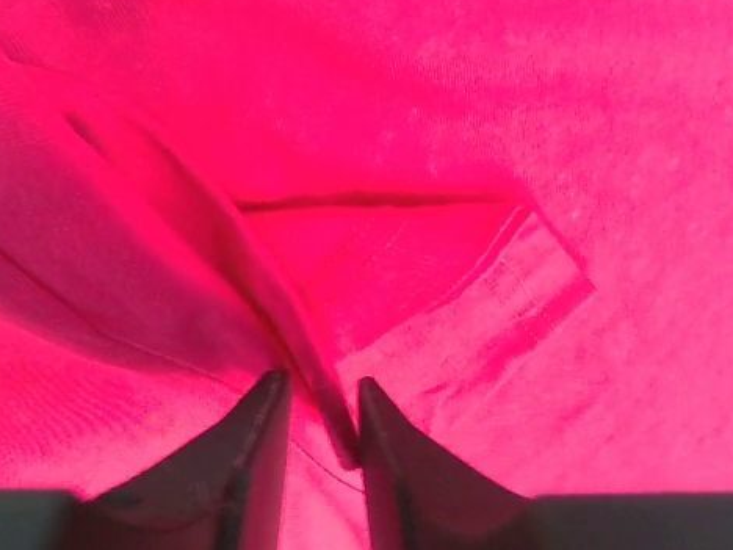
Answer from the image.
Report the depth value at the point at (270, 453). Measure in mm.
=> 91
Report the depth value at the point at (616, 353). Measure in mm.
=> 230
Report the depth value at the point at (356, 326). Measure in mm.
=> 161
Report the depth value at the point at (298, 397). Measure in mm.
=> 161
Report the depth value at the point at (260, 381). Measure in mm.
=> 132
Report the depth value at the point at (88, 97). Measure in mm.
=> 113
